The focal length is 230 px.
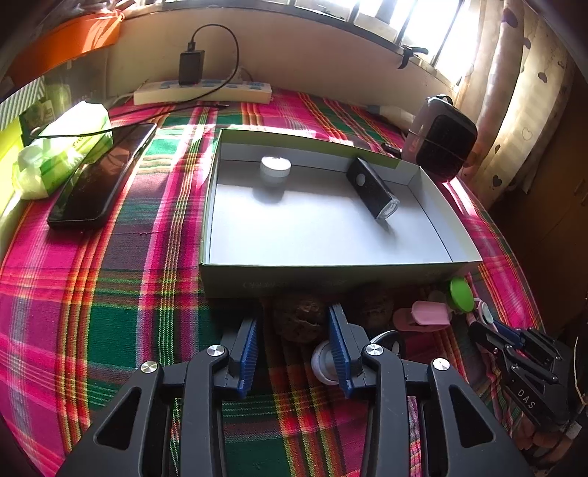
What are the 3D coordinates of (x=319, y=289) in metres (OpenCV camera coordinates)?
(0.016, 0.025, 0.138)

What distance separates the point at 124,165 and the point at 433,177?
0.426m

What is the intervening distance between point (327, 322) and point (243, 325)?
43 mm

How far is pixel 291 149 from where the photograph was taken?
0.209 metres

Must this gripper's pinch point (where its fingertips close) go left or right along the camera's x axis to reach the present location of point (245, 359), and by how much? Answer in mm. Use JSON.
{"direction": "left", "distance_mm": 18}

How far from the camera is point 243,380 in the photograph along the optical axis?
0.227 feet

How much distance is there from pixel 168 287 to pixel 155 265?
20mm

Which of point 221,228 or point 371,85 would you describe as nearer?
point 221,228

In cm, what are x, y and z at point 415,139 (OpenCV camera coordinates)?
(18.5, -16.8, 28.1)

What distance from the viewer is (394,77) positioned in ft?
1.378

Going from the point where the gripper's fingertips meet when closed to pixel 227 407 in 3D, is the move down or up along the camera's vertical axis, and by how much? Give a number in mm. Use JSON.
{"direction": "down", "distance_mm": 48}

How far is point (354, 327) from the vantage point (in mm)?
95

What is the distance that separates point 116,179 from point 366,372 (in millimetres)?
225

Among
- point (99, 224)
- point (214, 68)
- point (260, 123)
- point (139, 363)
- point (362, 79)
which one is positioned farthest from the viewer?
point (362, 79)

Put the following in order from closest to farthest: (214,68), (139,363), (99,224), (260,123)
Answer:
(139,363)
(99,224)
(260,123)
(214,68)

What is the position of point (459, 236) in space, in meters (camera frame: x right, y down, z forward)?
(0.178, -0.014, 0.196)

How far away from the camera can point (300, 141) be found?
20.4cm

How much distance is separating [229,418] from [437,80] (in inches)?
31.85

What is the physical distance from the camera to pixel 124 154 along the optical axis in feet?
0.559

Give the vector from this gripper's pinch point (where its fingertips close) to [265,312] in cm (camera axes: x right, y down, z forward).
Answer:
(-1.6, 0.3, 0.1)

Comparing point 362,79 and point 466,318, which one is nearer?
point 466,318

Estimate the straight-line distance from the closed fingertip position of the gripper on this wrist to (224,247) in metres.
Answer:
0.061

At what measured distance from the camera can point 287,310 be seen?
0.357 feet

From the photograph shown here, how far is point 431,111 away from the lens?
0.240m

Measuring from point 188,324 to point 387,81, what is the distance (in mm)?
651

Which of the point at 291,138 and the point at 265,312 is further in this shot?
the point at 291,138

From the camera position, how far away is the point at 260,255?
15.1cm
